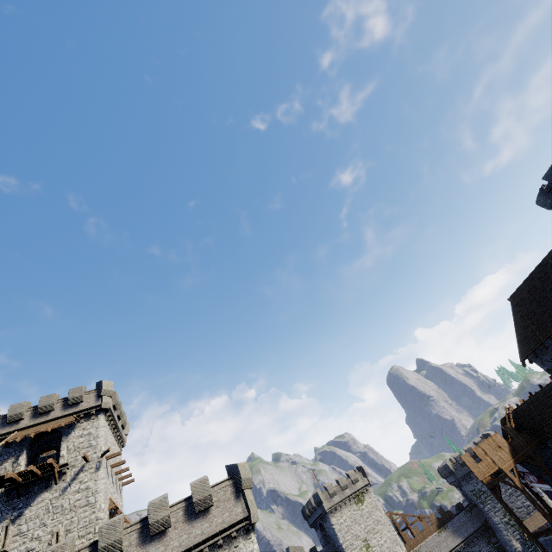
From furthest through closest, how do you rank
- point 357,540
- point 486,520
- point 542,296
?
1. point 486,520
2. point 357,540
3. point 542,296

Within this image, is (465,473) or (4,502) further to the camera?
(465,473)

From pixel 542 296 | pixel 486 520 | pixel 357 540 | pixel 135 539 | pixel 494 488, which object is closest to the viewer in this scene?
pixel 135 539

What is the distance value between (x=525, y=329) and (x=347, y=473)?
40.6 m

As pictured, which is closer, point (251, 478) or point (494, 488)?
point (251, 478)

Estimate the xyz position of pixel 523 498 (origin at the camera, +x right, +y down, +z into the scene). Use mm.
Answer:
(42367, 37946, 47156)

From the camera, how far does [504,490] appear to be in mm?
48438

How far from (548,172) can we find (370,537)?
5726 centimetres

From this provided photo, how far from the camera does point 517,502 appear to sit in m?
47.1

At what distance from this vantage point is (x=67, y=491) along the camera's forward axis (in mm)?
24531

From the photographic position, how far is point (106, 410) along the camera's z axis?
30.5 metres

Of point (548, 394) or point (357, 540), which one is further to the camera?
point (357, 540)

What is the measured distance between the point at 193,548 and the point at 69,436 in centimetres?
1783

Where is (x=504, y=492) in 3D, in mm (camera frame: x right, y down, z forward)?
(40084, 37820, 48312)

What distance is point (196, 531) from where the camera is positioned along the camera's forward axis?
19.4m

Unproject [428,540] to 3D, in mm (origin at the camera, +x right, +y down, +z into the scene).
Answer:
(26010, 45167, 47156)

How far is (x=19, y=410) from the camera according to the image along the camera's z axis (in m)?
28.1

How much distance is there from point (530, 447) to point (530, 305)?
553 inches

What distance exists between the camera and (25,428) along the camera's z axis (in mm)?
27453

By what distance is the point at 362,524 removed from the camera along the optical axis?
46.7 meters

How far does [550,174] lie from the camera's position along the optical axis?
25078 mm

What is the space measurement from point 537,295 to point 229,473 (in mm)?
35396

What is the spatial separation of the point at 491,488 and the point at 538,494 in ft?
15.1
